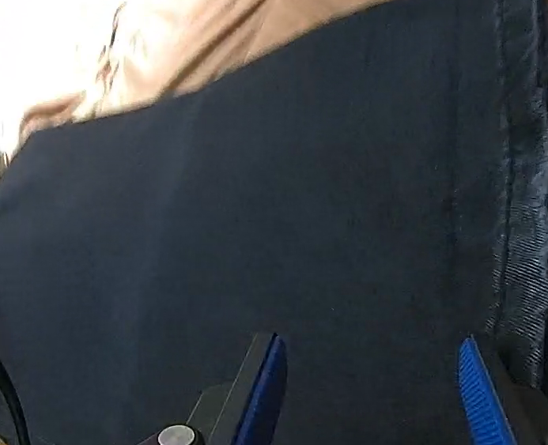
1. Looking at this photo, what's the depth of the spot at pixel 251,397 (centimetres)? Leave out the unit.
8.9
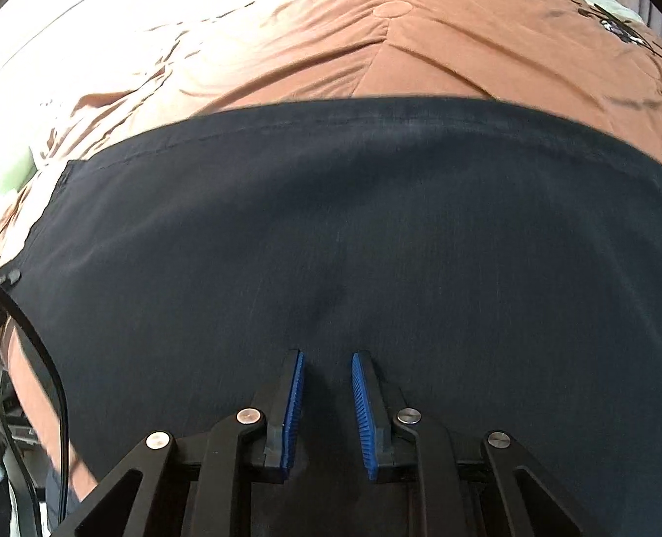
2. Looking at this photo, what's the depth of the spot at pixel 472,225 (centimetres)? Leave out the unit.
14.8
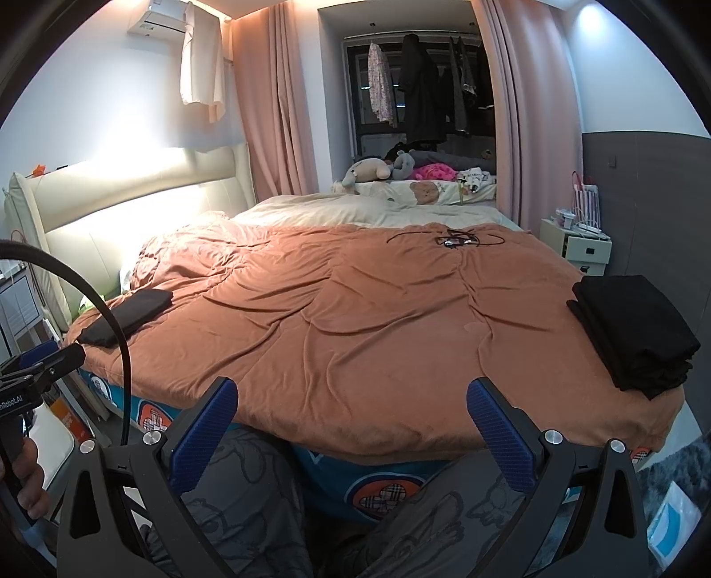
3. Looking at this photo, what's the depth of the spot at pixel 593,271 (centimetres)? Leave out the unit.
111.9
